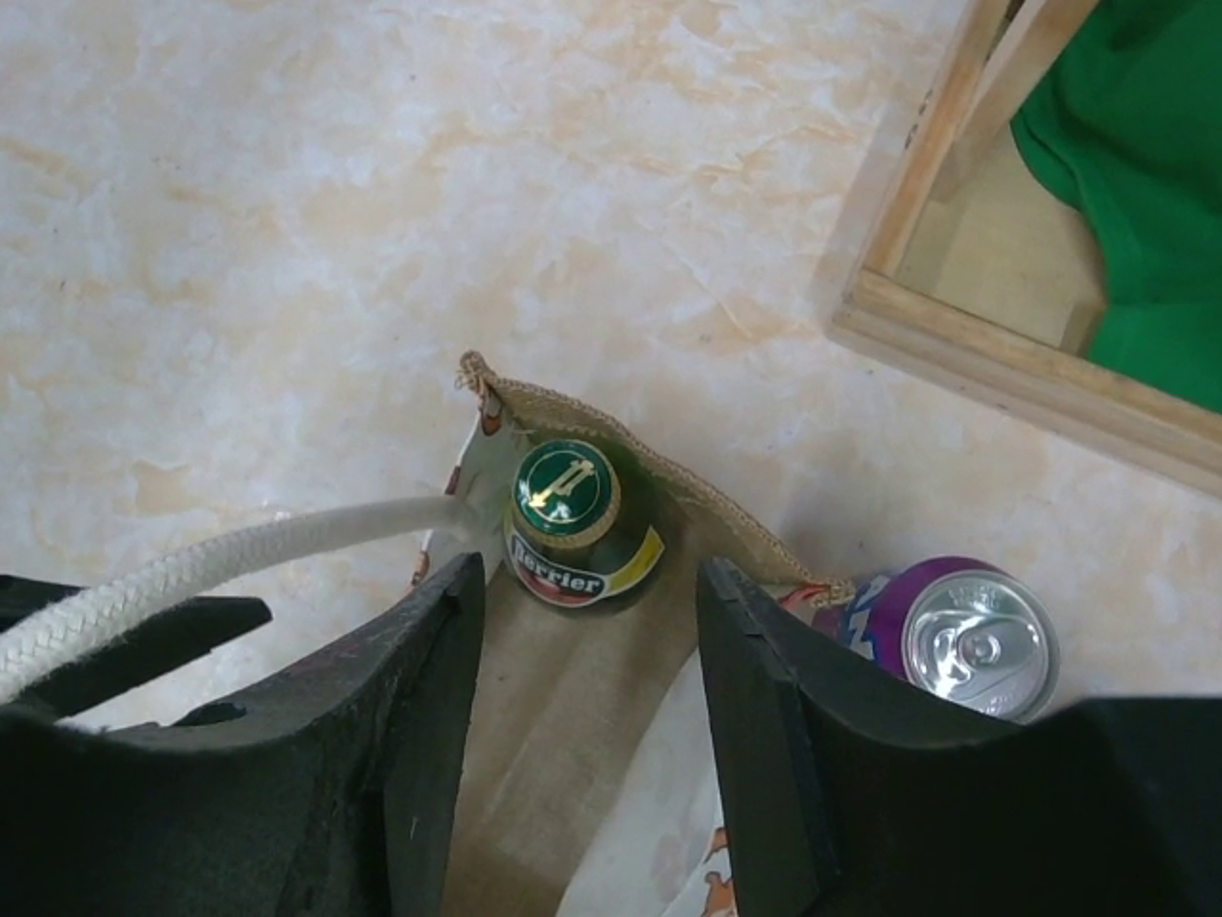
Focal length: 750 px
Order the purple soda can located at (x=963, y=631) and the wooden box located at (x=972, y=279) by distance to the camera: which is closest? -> Depth-wise, of the purple soda can located at (x=963, y=631) and the wooden box located at (x=972, y=279), the nearer is the purple soda can.
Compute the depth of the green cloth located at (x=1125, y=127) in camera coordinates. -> From the viewpoint of this photo, the green cloth located at (x=1125, y=127) is 36.2 centimeters away.
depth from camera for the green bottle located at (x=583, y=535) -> The green bottle located at (x=583, y=535) appears at a camera distance of 19.9 centimeters.
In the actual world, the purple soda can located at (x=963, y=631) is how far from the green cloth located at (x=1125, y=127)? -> Going straight from the purple soda can located at (x=963, y=631) to the green cloth located at (x=1125, y=127) covers 28.1 centimeters.
